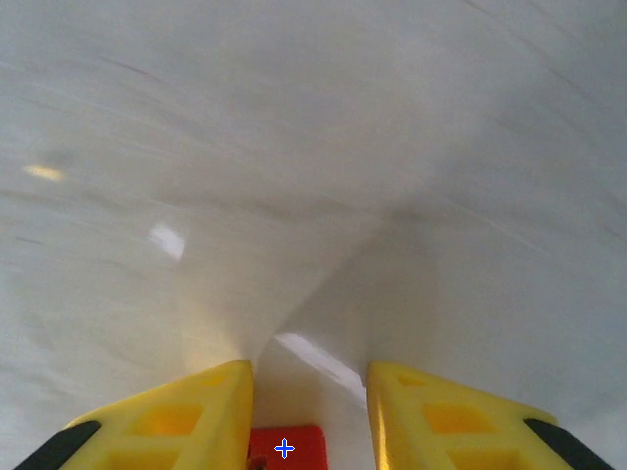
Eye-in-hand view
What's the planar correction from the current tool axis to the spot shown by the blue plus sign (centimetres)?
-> 0.7 cm to the left and 1.6 cm down
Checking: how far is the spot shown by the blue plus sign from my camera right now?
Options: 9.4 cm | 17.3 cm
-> 9.4 cm
